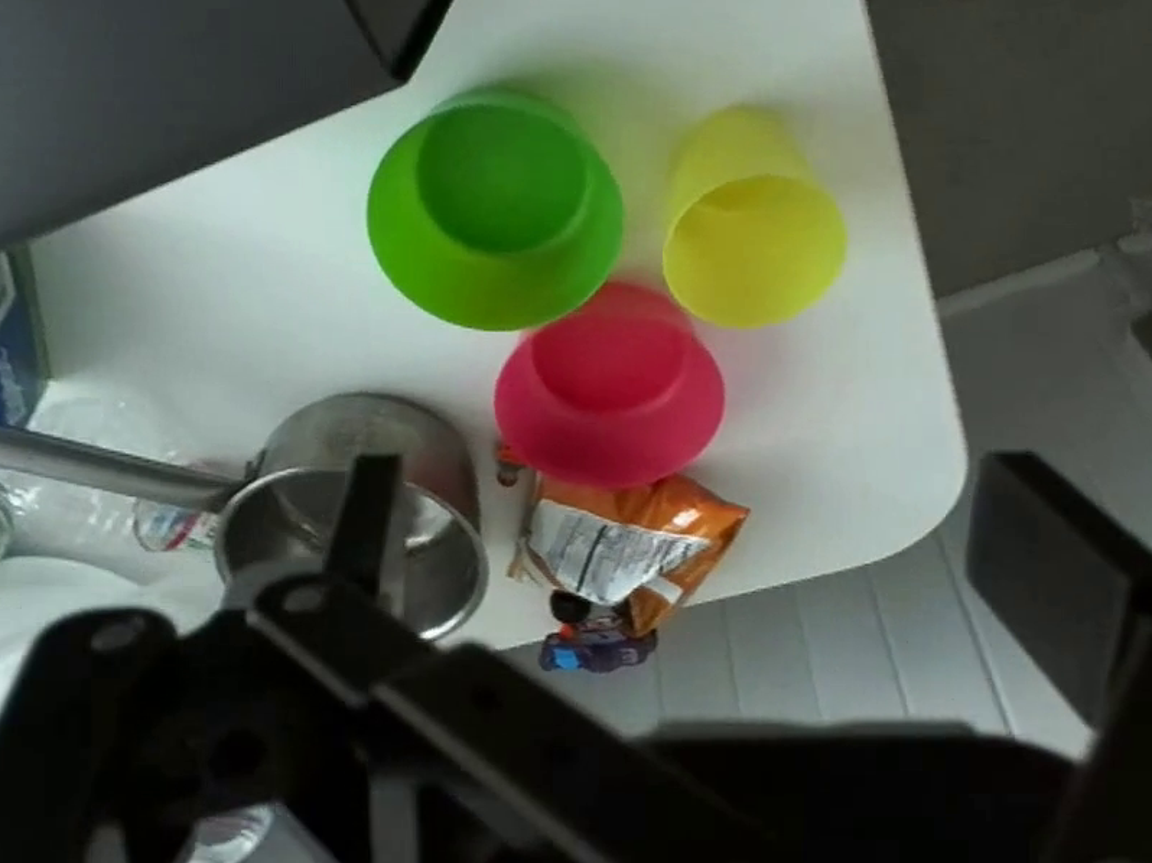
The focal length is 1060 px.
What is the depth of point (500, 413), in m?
0.575
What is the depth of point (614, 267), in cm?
55.0
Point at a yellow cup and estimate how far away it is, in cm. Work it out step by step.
Pixel: (755, 238)
Edges: (683, 140), (796, 314)
Apparent span = √((796 − 683)² + (314 − 140)²) = 207 px
Real span ≈ 9.7 cm
Depth = focal length × real span ÷ apparent span = 1060 × 9.7 ÷ 207 = 49.7 cm
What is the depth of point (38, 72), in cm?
29.1
